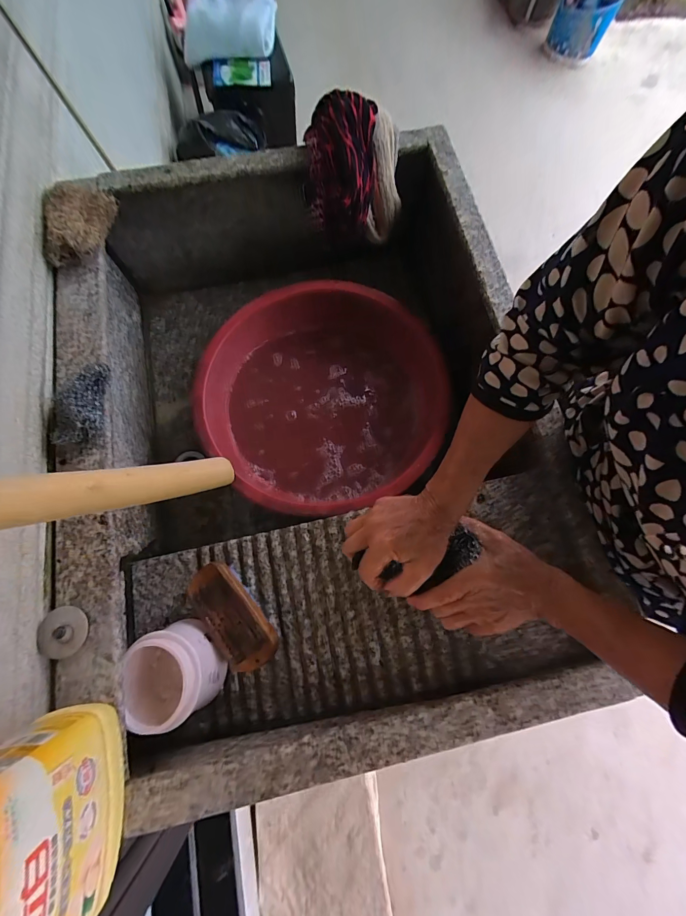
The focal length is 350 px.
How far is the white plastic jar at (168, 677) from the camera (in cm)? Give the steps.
Edges: (174, 622), (174, 730)
Physical size across the line of sight ≈ 12.0 cm
Size in the image = 730 - 622 = 108 px
Distance from the camera = focal length · physical size / size in the image = 350 · 12.0 / 108 = 38.9 cm
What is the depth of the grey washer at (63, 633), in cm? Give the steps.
Edges: (63, 606), (63, 660)
Physical size across the line of sight ≈ 5.3 cm
Size in the image = 660 - 606 = 54 px
Distance from the camera = focal length · physical size / size in the image = 350 · 5.3 / 54 = 34.4 cm
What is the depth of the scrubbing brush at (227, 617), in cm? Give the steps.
Edges: (198, 571), (263, 665)
Physical size across the line of sight ≈ 13.6 cm
Size in the image = √((263 - 198)² + (665 - 571)²) = 114 px
Distance from the camera = focal length · physical size / size in the image = 350 · 13.6 / 114 = 41.8 cm
